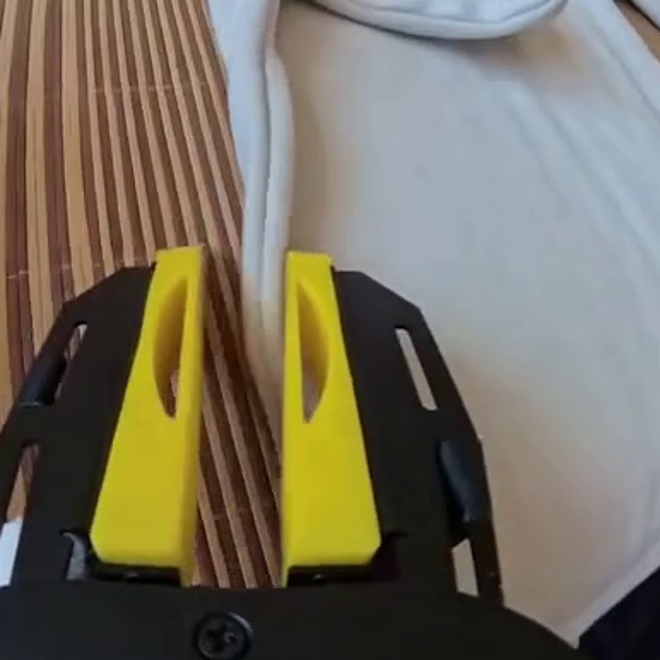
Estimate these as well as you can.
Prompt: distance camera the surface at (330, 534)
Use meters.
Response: Its depth is about 0.069 meters.

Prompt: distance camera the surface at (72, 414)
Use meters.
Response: Its depth is about 0.075 meters.

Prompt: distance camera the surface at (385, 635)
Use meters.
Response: Its depth is about 0.053 meters.

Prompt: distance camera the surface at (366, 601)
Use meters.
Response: Its depth is about 0.056 meters.

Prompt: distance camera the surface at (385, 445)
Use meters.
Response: Its depth is about 0.082 meters.

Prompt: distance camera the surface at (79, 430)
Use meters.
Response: Its depth is about 0.073 meters.

